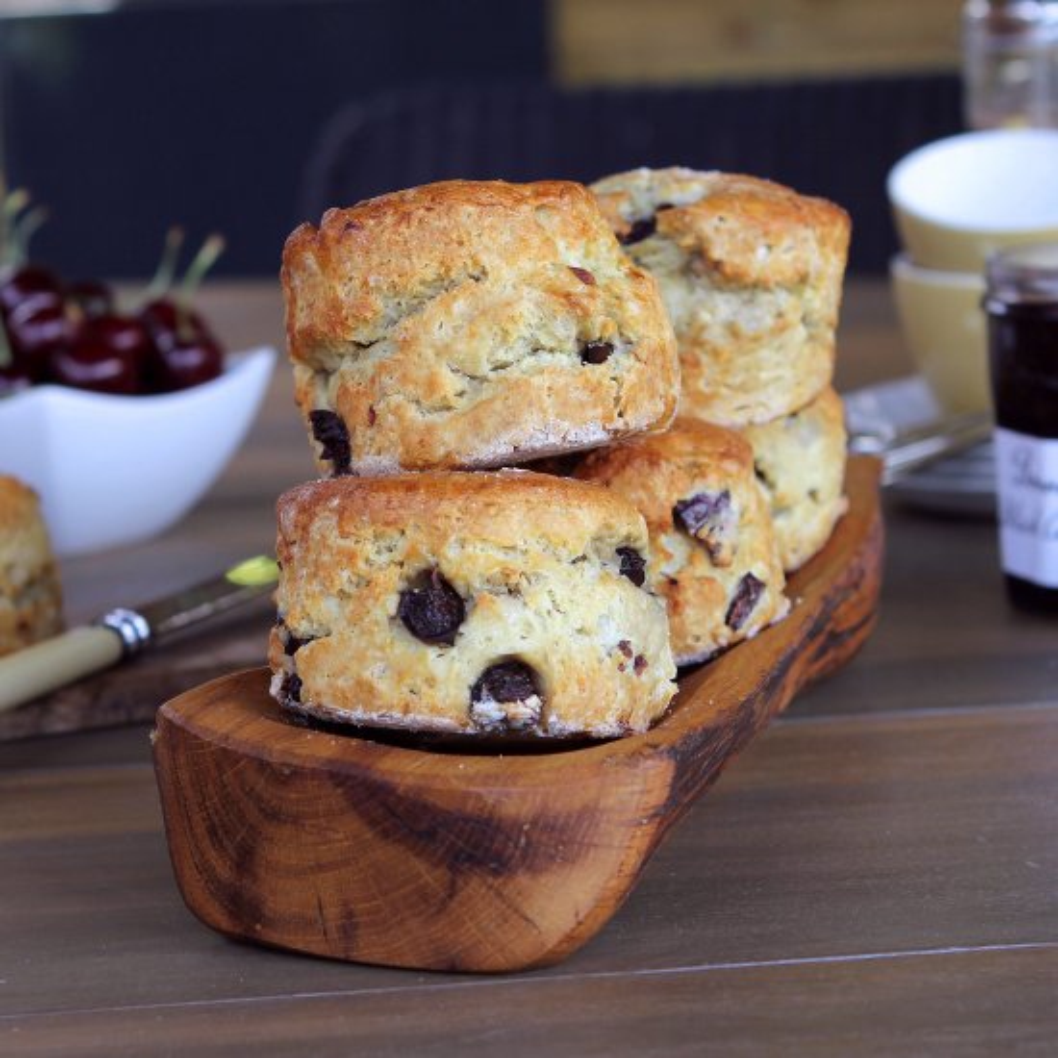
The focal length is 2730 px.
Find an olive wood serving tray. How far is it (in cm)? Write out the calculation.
Position in the image: (472, 810)
Edges: (183, 897), (864, 637)
Size in the image = sqrt((864 - 183)**2 + (897 - 637)**2) = 729 px
Real size ~ 12.5 cm
Distance = focal length * real size / size in the image = 2730 * 12.5 / 729 = 46.8 cm
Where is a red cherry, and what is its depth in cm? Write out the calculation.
Position in the image: (97, 364)
Edges: (50, 358), (141, 372)
Size in the image = sqrt((141 - 50)**2 + (372 - 358)**2) = 92 px
Real size ~ 2.4 cm
Distance = focal length * real size / size in the image = 2730 * 2.4 / 92 = 71.2 cm
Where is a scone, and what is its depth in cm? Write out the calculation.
Position in the image: (470, 606)
Edges: (281, 587), (666, 629)
Size in the image = sqrt((666 - 281)**2 + (629 - 587)**2) = 387 px
Real size ~ 6.8 cm
Distance = focal length * real size / size in the image = 2730 * 6.8 / 387 = 48.0 cm
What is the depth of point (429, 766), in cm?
46.4
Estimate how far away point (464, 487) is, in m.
0.477
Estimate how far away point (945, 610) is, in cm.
64.3
